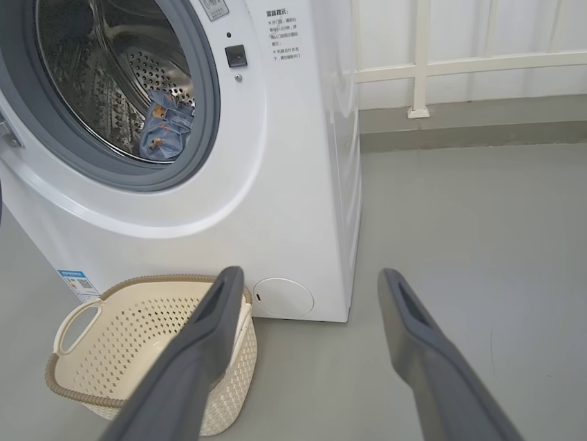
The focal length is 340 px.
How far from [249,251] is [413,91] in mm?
912

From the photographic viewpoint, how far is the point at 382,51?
3.582ft

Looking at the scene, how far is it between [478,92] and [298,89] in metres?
1.06

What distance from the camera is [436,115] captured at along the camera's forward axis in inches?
45.44

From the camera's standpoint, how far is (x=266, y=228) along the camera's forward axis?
1.604 feet

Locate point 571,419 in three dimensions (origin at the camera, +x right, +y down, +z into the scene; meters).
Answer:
(0.353, 0.253, 0.409)

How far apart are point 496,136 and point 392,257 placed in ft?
2.15

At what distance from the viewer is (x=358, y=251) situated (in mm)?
754

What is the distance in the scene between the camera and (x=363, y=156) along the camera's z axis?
1166 mm

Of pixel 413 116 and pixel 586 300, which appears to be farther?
pixel 413 116

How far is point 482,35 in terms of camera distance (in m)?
1.03

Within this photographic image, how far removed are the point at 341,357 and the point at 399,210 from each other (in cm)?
44.7

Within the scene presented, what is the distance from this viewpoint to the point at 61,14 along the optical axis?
56.4cm

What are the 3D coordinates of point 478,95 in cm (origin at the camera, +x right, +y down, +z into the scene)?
(64.9, -43.9, 116.6)

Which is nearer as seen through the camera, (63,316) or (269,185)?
(269,185)

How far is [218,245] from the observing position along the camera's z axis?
0.53 m

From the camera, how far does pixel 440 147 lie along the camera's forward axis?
1.12 metres

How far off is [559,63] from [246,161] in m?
1.13

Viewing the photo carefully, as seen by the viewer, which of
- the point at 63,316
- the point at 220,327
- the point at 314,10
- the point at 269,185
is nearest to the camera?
the point at 220,327

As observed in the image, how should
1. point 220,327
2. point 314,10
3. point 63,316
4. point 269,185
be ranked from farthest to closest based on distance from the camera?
point 63,316, point 269,185, point 314,10, point 220,327

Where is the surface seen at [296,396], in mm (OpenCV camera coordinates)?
(5, 262, 504)

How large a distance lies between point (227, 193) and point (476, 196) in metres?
0.67
